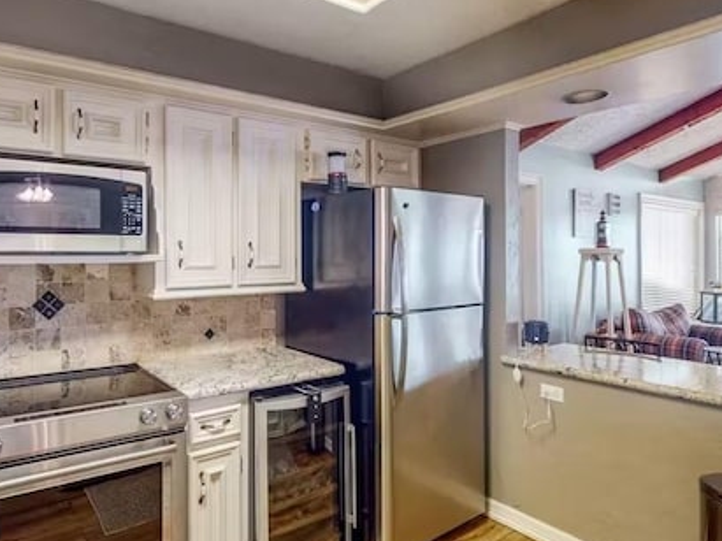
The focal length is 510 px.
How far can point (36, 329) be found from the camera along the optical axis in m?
2.15

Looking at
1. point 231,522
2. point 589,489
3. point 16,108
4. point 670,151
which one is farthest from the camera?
point 670,151

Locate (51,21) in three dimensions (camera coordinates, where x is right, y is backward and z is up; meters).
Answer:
(-1.22, -1.85, 0.98)

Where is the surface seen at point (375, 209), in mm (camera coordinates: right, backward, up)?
(55, -2359, 285)

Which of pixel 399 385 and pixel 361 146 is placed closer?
pixel 399 385

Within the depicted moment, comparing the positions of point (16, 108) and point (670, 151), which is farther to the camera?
point (670, 151)

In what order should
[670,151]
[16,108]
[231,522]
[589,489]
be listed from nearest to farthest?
1. [16,108]
2. [231,522]
3. [589,489]
4. [670,151]

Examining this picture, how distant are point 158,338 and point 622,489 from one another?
90.8 inches

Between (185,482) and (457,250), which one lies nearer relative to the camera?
(185,482)

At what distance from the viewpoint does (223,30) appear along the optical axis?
226 centimetres

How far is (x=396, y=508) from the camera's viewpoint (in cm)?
247

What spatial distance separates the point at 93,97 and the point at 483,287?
2.17 meters

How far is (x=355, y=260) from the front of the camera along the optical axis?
8.09 feet

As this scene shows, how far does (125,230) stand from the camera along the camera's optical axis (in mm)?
2024

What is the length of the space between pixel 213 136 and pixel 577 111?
1851 mm

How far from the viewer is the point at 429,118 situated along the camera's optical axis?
2.72 meters

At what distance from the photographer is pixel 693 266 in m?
7.30

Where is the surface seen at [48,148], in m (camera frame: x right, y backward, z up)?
(-1.24, -1.87, 0.49)

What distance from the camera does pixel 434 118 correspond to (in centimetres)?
273

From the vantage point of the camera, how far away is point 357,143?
2899mm

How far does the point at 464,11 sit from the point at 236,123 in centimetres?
114

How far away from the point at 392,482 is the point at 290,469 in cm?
49

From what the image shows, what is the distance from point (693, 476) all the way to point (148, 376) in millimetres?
2341
